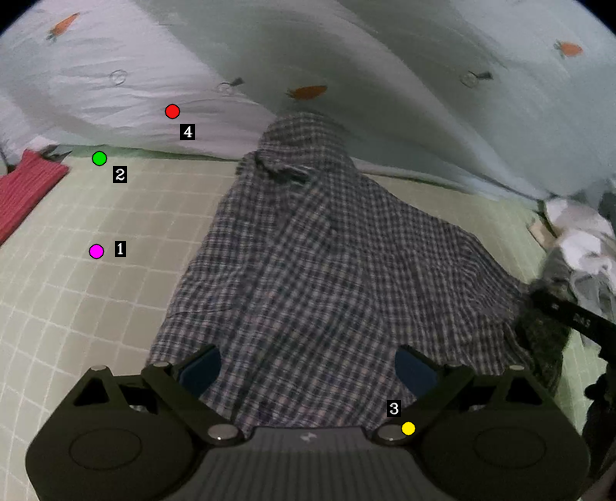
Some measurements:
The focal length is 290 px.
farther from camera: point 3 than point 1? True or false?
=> False.
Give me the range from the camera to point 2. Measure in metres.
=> 0.401 m.
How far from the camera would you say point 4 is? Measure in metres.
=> 0.365 m.
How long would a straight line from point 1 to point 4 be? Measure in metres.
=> 0.248 m.
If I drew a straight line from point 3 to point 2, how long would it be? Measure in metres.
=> 0.598 m.
